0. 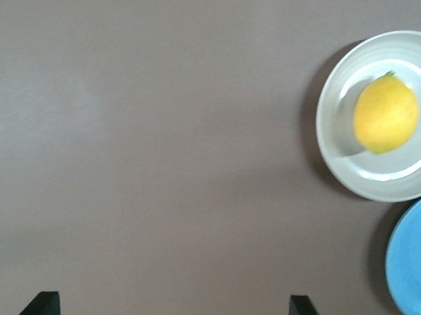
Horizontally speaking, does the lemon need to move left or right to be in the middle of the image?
left
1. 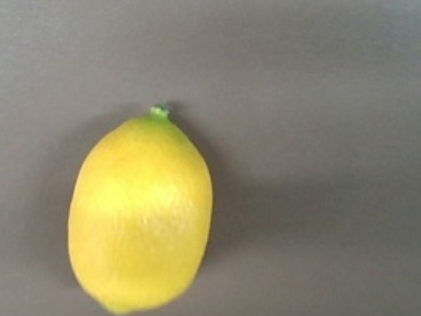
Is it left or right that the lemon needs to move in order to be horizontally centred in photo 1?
right
